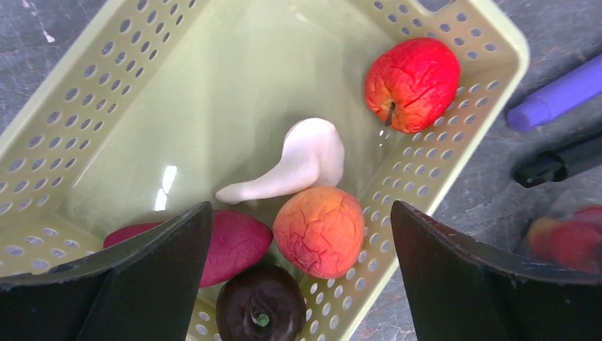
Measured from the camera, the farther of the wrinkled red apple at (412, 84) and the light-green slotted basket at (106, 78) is the wrinkled red apple.
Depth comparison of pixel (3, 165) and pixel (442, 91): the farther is pixel (442, 91).
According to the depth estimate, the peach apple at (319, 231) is 19 cm from the camera.
